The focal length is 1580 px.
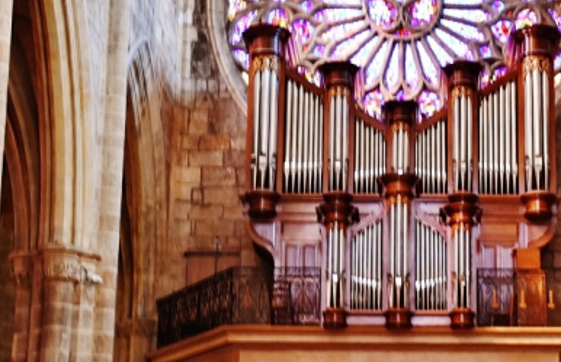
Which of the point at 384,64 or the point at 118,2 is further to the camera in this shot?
the point at 384,64

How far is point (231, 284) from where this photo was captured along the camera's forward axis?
20.2 meters

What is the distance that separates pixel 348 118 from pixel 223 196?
2.48m

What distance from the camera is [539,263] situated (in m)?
20.4

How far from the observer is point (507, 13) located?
2333 centimetres

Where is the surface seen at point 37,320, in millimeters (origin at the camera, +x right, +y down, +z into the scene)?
(-2551, 1465, 16751)

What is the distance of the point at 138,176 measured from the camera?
21.3m

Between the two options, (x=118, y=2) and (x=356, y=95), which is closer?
(x=118, y=2)

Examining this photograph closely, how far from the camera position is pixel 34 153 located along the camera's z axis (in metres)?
18.3

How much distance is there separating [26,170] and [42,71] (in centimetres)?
235

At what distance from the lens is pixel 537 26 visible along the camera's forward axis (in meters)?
21.0

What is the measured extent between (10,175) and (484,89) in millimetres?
6435

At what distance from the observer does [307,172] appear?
20.9 meters

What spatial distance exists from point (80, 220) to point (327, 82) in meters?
5.48

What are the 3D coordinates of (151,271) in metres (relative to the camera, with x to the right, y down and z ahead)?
(-1.75, 1.23, 21.65)

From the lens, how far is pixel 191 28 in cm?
2328

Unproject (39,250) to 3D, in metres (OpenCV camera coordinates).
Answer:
(-2.52, 0.73, 16.71)

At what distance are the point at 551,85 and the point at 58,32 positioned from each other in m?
7.49

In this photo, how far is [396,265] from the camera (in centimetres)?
1977

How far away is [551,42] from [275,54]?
3738mm
